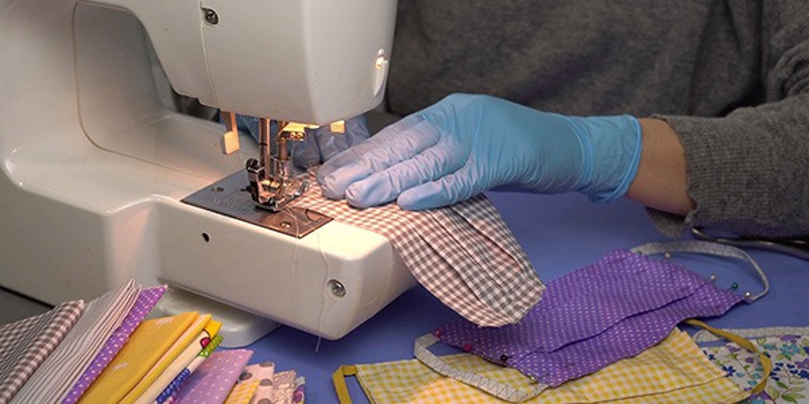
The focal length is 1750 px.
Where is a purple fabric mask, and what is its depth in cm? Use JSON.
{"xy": [595, 318], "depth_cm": 104.8}
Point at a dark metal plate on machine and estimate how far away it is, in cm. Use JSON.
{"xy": [250, 213], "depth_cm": 100.0}
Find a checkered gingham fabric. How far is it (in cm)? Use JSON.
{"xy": [452, 255], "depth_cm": 99.7}
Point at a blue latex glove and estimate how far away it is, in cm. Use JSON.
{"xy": [486, 156], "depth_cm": 107.6}
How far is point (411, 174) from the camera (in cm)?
103.0
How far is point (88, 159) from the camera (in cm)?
109.2
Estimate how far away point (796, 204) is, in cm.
116.7
